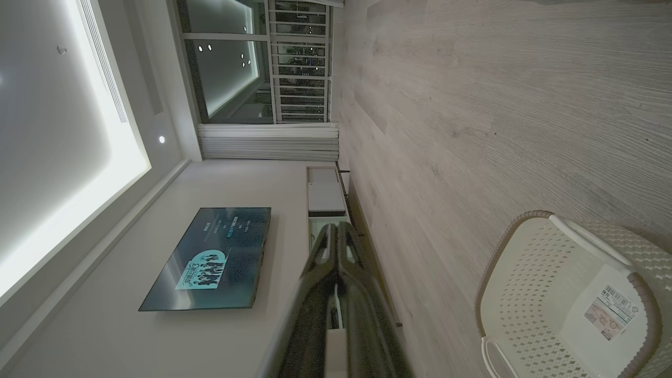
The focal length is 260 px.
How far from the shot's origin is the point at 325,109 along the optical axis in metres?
4.314

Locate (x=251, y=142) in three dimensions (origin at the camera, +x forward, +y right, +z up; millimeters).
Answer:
(4134, -1323, 748)

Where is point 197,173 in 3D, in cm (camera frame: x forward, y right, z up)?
(370.9, -195.7, 22.8)

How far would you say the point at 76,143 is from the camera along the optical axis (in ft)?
8.588

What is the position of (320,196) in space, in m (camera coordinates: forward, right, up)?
(2.438, -0.136, -0.067)

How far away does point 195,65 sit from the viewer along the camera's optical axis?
163.92 inches

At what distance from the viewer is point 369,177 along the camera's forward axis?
2.167 metres

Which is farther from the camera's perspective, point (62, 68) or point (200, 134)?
point (200, 134)

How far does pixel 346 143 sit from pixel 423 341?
8.296 feet

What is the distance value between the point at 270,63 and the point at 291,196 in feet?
7.668

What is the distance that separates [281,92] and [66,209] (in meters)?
3.054

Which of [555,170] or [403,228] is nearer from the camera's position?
[555,170]

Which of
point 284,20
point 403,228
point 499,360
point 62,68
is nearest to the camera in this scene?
point 499,360

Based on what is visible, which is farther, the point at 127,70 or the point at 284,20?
the point at 284,20

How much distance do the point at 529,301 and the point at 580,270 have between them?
0.111m

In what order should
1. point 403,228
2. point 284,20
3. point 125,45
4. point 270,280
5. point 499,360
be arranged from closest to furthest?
point 499,360, point 403,228, point 270,280, point 125,45, point 284,20

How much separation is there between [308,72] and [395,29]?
115.32 inches

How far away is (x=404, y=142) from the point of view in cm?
136.7

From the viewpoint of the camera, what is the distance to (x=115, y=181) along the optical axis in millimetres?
2942

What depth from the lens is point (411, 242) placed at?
130.9cm

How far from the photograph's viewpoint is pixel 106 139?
9.802 ft

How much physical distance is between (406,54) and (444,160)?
666 mm

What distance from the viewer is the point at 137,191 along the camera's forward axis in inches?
122.22
